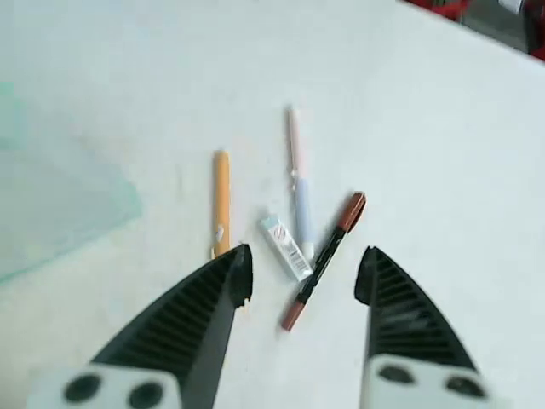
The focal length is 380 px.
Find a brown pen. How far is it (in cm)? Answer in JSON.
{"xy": [352, 212], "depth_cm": 37.4}
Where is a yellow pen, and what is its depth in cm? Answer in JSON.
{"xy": [224, 161], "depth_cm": 34.0}
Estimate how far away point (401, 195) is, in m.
0.398
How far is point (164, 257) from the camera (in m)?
0.316
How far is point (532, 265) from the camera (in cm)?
43.3
